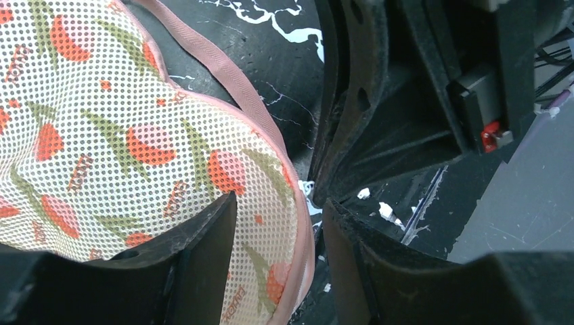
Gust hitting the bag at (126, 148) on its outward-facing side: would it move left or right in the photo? right
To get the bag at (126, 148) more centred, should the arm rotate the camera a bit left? yes
